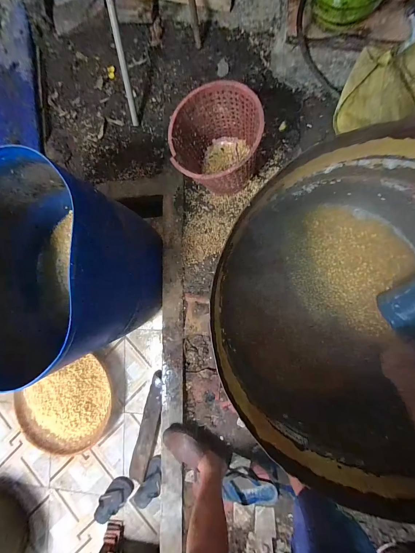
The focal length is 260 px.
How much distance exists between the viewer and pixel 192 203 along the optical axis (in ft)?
3.409

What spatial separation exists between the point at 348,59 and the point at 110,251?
42.11 inches

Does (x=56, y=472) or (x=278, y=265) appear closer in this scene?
(x=278, y=265)

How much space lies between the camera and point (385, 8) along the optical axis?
2.792 ft

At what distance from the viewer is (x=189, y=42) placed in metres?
1.026

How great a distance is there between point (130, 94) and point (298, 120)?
0.652 meters

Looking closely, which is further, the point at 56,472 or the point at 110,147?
the point at 56,472

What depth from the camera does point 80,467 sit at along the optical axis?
1.269 metres

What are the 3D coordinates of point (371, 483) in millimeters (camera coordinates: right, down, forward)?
(273, 343, 425)

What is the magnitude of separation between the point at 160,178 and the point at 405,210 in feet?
2.759

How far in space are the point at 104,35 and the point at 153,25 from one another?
0.671ft

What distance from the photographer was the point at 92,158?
1109 mm

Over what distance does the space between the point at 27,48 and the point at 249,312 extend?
1.417 m

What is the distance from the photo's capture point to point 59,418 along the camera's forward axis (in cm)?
116.6

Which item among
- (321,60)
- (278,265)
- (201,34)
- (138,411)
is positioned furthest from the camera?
(138,411)

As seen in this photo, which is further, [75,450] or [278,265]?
[75,450]

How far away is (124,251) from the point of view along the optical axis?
91.9 cm

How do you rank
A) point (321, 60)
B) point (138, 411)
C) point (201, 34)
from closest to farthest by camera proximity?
point (321, 60), point (201, 34), point (138, 411)

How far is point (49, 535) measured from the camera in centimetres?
125.9

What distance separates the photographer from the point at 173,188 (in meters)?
1.046

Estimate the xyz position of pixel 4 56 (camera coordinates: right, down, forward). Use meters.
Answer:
(-0.853, -0.928, 1.077)

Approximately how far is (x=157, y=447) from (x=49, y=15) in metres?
1.920

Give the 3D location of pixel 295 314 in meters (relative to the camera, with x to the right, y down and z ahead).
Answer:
(0.261, 0.114, 0.762)
